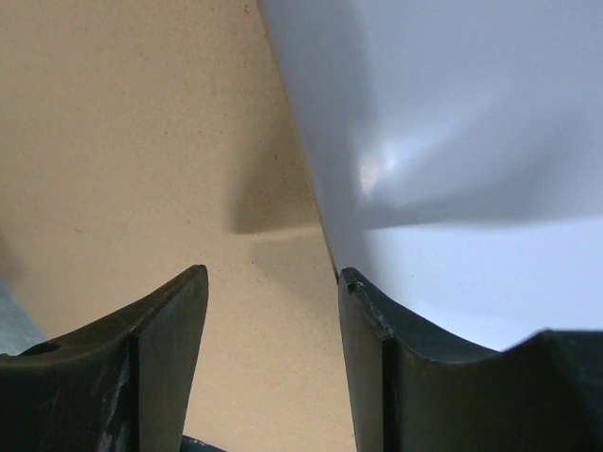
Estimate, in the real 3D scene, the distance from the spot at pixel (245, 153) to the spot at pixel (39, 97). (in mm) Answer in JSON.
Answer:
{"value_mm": 105}
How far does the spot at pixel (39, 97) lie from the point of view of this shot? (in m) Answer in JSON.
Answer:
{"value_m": 0.181}
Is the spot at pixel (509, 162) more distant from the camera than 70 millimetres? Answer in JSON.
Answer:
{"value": true}
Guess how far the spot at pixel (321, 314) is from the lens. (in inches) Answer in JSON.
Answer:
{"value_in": 7.5}
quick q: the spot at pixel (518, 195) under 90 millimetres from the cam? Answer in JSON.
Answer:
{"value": false}
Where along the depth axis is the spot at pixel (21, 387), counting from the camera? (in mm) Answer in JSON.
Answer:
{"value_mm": 46}
